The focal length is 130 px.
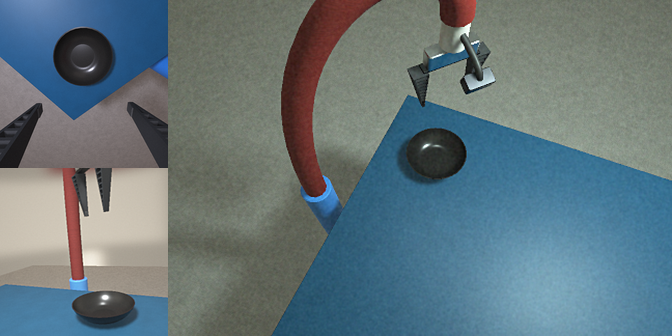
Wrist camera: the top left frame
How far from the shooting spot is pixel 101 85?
0.48 m

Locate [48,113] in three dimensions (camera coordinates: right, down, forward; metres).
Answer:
(-0.452, 0.369, 1.620)

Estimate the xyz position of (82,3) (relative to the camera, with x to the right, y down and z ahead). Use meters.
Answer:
(-0.006, -0.231, 0.366)

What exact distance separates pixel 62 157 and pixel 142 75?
169.0 centimetres

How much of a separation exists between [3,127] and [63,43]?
1.79 m

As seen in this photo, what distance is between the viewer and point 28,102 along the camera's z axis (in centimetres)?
154.4

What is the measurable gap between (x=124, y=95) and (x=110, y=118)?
1.200 feet

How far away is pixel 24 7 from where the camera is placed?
365mm

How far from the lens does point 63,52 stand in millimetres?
410

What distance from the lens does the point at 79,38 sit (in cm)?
39.6

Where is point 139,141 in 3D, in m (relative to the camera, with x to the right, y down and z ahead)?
(0.814, 0.859, 1.908)

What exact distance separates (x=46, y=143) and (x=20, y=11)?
185.9 cm

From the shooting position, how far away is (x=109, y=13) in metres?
0.38

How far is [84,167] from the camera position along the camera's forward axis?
2125 millimetres

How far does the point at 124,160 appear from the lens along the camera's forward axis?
207.9 cm

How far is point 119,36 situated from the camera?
1.340ft

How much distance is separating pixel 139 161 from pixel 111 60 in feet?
7.64
